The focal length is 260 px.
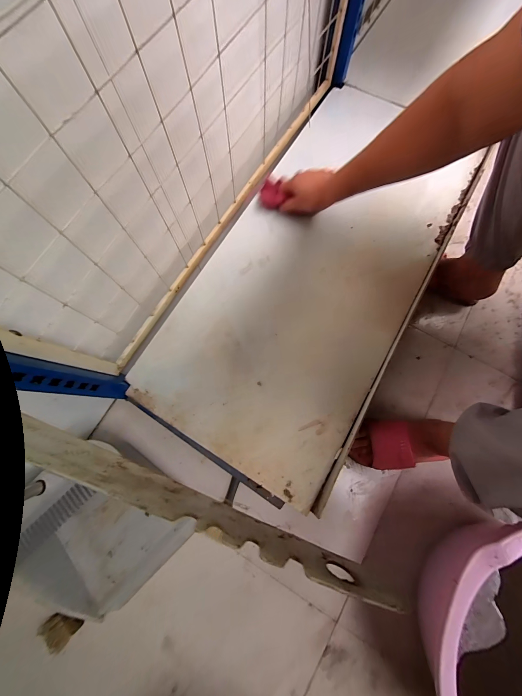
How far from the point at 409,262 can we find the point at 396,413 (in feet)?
1.027

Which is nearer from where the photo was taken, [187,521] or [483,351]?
[187,521]

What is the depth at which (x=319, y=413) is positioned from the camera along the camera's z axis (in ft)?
1.484

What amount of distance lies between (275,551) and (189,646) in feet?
2.211

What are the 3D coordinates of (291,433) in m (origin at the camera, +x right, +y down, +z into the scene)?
(0.052, 0.147, 0.444)

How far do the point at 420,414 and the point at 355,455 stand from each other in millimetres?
169

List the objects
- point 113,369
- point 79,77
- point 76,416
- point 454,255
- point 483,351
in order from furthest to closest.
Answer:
point 454,255 → point 483,351 → point 76,416 → point 113,369 → point 79,77

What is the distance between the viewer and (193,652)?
49.8 cm

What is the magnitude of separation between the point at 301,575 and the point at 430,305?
65.2 cm

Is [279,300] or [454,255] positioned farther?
[454,255]

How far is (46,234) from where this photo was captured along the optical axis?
0.272 meters

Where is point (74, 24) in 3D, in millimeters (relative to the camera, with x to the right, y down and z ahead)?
(-162, -282, 225)

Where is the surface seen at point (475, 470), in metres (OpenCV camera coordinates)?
(0.232, 0.133, 0.279)

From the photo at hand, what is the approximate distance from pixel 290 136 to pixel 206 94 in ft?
0.962

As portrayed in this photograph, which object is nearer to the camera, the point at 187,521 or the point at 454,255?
the point at 187,521

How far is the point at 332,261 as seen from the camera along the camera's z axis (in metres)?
0.537

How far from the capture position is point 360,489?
1.705 ft

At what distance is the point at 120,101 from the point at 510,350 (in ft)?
2.710

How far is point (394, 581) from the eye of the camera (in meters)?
0.526

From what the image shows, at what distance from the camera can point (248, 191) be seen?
22.36 inches

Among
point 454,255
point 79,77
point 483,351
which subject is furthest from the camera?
point 454,255

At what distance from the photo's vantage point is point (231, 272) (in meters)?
0.526

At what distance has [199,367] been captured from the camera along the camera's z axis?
1.534ft
